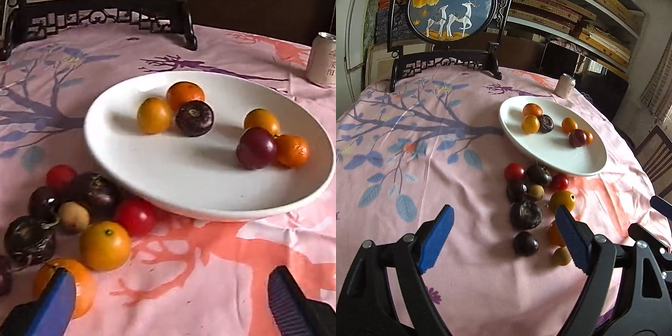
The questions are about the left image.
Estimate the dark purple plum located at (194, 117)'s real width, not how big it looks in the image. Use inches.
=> Roughly 1.7 inches.
